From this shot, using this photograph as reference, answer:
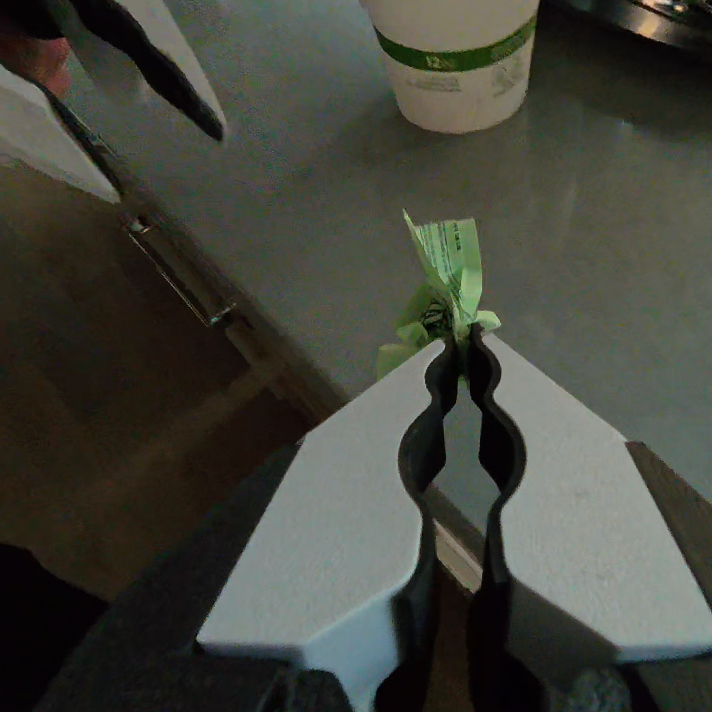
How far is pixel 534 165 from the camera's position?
0.231 m

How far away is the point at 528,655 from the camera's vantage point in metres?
0.067

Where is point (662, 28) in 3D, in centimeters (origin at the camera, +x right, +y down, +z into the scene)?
(13.7, -14.4, 22.8)

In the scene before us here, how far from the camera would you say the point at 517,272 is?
0.671 ft

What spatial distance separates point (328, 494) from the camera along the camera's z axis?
0.278 ft

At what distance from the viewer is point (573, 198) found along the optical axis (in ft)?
0.709

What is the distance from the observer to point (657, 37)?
0.226 metres

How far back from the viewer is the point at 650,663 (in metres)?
0.055

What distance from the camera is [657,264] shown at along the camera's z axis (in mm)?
190

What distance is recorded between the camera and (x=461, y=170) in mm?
240
